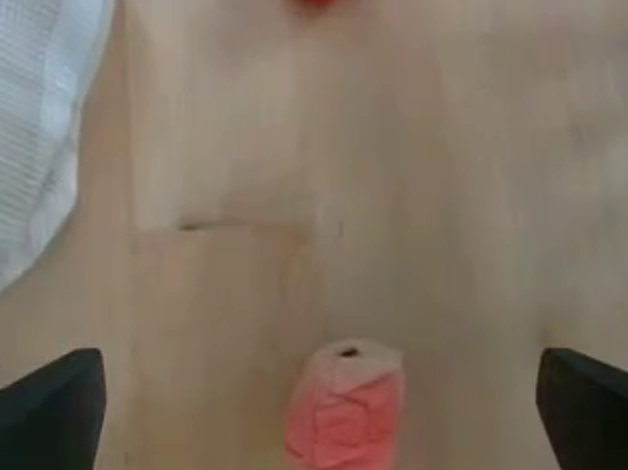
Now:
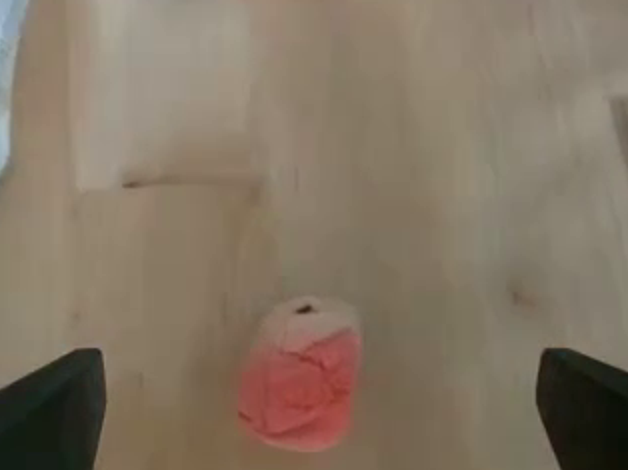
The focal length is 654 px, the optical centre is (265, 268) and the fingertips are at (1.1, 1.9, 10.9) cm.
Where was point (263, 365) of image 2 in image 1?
[310, 403]
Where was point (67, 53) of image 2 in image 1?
[129, 103]
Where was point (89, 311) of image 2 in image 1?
[145, 347]
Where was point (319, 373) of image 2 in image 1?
[364, 414]
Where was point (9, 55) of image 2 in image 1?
[78, 107]
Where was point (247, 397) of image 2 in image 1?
[295, 433]
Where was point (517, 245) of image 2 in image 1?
[548, 290]
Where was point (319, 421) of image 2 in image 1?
[364, 458]
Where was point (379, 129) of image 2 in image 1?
[419, 177]
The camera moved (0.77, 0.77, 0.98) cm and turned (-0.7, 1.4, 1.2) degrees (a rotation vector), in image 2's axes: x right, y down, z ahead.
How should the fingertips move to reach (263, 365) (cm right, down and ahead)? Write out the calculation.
Same point in image 1: (310, 403)
Lens distortion: small
Without the rotation = (310, 403) rotated by (0.7, -1.4, -1.2) degrees = (297, 394)
Shift in x = 297 - 263 = 34 px
Pixels from centre = 297 - 265 = 32 px
Depth = (focal length × move right - pixels from centre × move ahead) / shift = (654 × 0.77 - 32 × 0.98) / 34 = (503.58 - 31.36) / 34 = 472.22 / 34 = 13.9 cm
Right of the camera = (x - centre x) × depth / focal length = (263 - 265) × 13.9 / 654 = 0.0 cm
Down from the camera = (y - centre y) × depth / focal length = (365 - 268) × 13.9 / 654 = 2.1 cm
From the fingertips = (right, down, depth) - fingertips = (0.0, 2.1, 13.9) - (1.1, 1.9, 10.9) = (-1.1, 0.2, 3.0) cm
Between the fingers? no
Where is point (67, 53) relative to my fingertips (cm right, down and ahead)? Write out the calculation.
Same point in image 1: (129, 103)
Lens distortion: small
Without the rotation = (129, 103) rotated by (0.7, -1.4, -1.2) degrees = (108, 97)
Shift in y = 97 - 53 = 44 px
Pixels from centre = 97 - 268 = -171 px
Depth = (focal length × move down - pixels from centre × move ahead) / shift = (654 × 0.77 - (-171) × 0.98) / 44 = (503.58 - (-167.58)) / 44 = 671.16 / 44 = 15.3 cm
Right of the camera = (x - centre x) × depth / focal length = (67 - 265) × 15.3 / 654 = -4.6 cm
Down from the camera = (y - centre y) × depth / focal length = (53 - 268) × 15.3 / 654 = -5.0 cm
From the fingertips = (right, down, depth) - fingertips = (-4.6, -5.0, 15.3) - (1.1, 1.9, 10.9) = (-5.7, -6.9, 4.4) cm
Between the fingers? no
